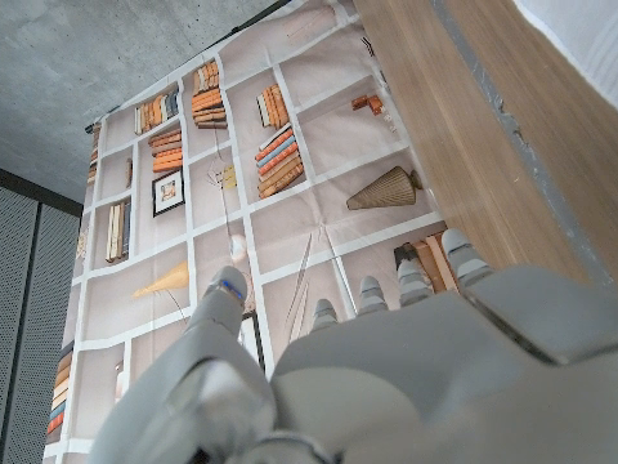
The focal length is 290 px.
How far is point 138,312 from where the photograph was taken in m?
0.60

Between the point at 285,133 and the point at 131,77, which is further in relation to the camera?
the point at 131,77

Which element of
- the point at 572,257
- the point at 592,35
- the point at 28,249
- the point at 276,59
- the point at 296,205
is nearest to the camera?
the point at 592,35

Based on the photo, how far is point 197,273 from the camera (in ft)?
1.95

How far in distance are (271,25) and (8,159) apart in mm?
1247

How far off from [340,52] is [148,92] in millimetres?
632

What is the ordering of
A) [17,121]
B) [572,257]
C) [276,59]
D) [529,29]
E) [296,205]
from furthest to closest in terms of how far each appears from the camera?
[17,121] > [276,59] > [296,205] > [572,257] > [529,29]

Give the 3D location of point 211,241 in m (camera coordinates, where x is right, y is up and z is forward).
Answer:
(-0.210, -0.020, 0.612)

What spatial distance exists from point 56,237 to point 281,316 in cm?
146.2

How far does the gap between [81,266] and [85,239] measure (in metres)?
0.07

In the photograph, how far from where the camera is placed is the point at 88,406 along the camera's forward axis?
556mm

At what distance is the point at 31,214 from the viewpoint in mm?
1297

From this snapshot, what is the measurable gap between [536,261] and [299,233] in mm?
370

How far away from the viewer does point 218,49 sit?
34.51 inches

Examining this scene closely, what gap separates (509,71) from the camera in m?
0.22

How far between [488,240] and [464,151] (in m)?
0.10

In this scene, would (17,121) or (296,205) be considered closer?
(296,205)

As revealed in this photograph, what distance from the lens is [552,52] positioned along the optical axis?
17.8 cm

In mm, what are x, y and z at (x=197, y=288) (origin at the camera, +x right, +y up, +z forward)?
(-228, -106, 578)

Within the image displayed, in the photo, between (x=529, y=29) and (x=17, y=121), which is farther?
(x=17, y=121)

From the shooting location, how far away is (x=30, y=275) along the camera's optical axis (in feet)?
3.98

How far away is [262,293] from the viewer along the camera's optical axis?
53.0cm

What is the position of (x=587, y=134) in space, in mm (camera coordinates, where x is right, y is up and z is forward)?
(160, 51, 169)
